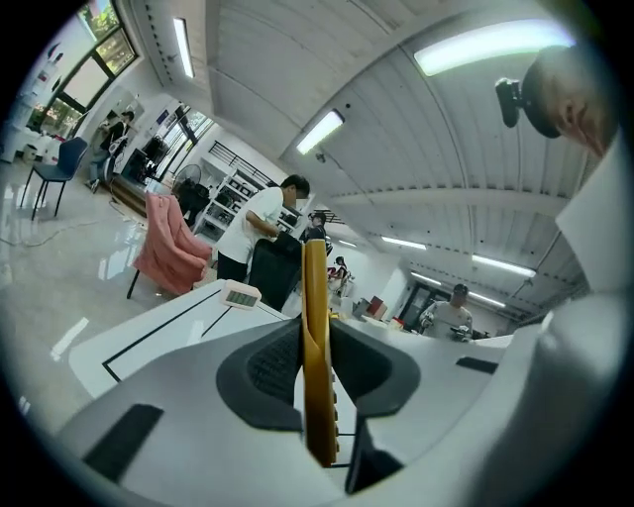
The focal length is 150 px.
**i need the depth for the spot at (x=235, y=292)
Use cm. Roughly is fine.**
Approx. 46 cm

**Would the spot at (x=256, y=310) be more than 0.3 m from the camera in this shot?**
Yep

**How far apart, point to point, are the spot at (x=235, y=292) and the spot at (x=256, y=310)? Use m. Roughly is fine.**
Approx. 0.13 m

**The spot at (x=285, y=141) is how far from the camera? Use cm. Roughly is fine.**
Approx. 266 cm

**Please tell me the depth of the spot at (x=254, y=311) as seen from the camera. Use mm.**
Approx. 521 mm

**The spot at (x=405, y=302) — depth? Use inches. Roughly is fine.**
Approx. 192 in

